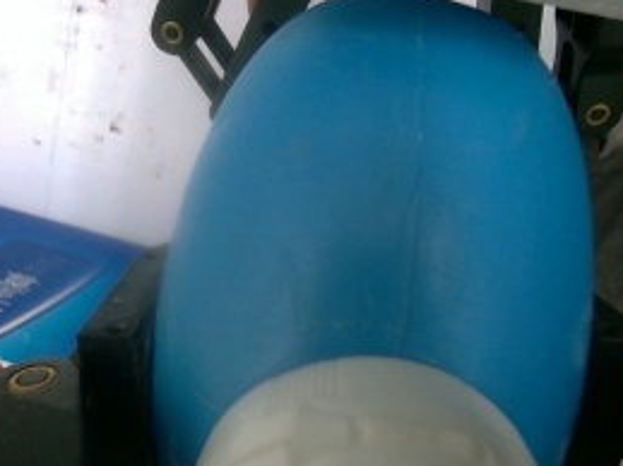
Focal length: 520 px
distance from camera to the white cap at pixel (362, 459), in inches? 1.8 in
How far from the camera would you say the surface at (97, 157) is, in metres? 0.357 m
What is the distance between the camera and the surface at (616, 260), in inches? 17.6 in
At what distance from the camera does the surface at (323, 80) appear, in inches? 2.7 in
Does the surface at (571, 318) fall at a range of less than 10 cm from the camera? yes
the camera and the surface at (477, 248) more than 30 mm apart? yes
